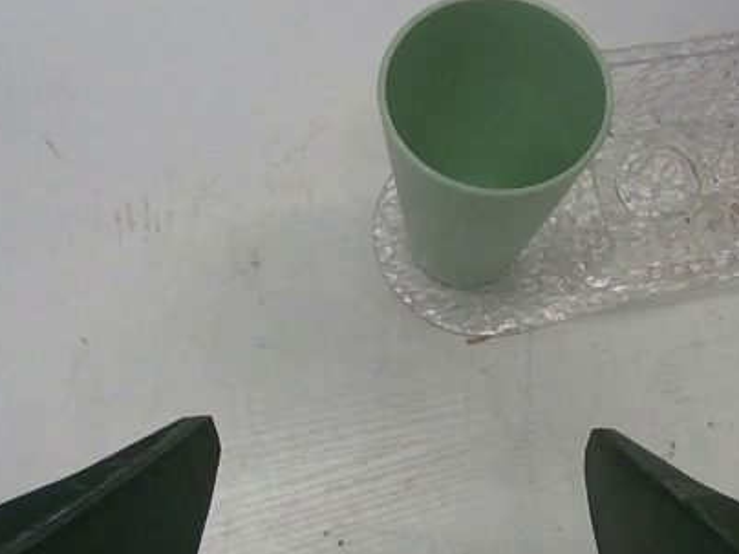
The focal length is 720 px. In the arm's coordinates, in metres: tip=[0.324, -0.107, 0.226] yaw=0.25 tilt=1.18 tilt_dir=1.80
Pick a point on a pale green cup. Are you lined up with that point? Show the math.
Pale green cup: at (492, 85)
Going straight down, the gripper lands at: (393, 515)
Error right in the image ≈ 0.037 m
Error up in the image ≈ 0.178 m
Image right, in the arm's axes = (cos(yaw), sin(yaw)) = (cos(0.25), sin(0.25)) = (0.969, 0.247)
Image up, in the arm's axes = (-sin(yaw), cos(yaw)) = (-0.247, 0.969)
Move = error right × image right + error up × image up = 0.037 × (0.969, 0.247) + 0.178 × (-0.247, 0.969) = (-0.008, 0.182) m
Goal = tip + move = (0.324, -0.107) + (-0.008, 0.182) = (0.316, 0.075) m
Length of the move = √((-0.008)² + 0.182²) = 0.182 m
Lined up (within 0.02 m)? 0.182 ≥ 0.02, so no
